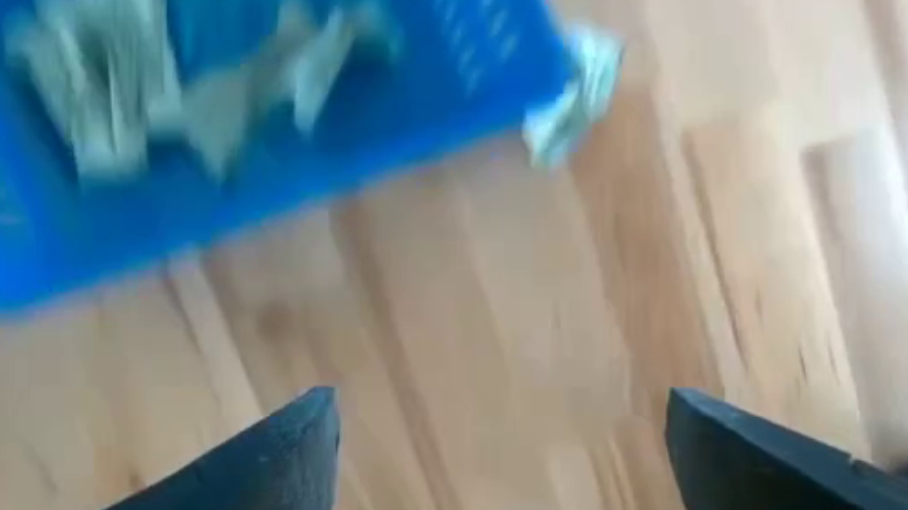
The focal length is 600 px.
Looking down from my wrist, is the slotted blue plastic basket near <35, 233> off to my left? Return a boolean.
true
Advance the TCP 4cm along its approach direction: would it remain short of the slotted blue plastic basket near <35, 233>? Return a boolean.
true
